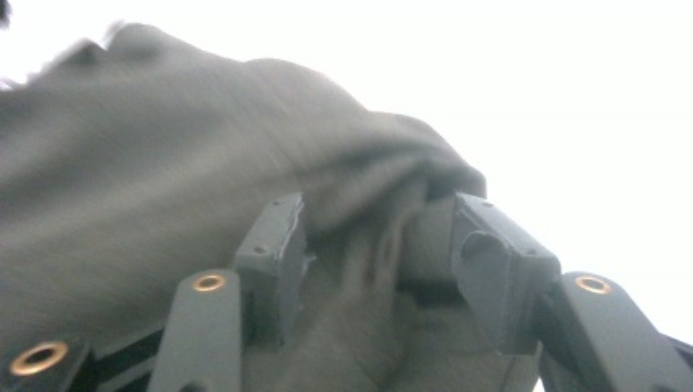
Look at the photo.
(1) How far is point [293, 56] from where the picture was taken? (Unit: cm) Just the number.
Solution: 30.1
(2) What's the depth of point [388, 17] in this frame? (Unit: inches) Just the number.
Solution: 12.2
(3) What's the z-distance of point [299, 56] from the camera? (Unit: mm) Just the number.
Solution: 300
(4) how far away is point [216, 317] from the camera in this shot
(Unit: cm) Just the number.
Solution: 5.8
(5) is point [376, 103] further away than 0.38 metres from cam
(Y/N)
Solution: N
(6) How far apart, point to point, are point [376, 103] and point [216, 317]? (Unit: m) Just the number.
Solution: 0.229
